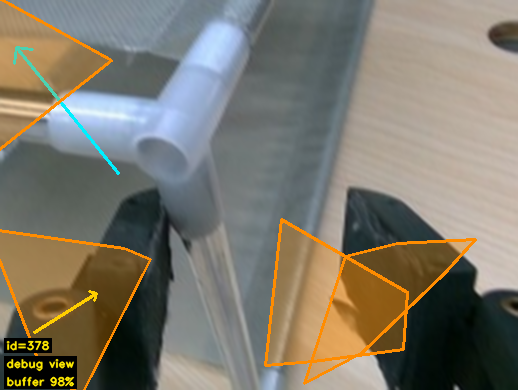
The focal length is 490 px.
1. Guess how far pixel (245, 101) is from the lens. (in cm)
38.9
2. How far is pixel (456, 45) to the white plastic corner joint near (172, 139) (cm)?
41.1
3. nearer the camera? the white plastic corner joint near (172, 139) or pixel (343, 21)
white plastic corner joint near (172, 139)
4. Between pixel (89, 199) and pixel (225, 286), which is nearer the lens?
pixel (225, 286)
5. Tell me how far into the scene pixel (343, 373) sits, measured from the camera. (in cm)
24.5
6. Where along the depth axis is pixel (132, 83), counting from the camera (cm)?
41.5
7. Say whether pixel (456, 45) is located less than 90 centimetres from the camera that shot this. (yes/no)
yes
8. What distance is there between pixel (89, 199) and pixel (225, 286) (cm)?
24.6
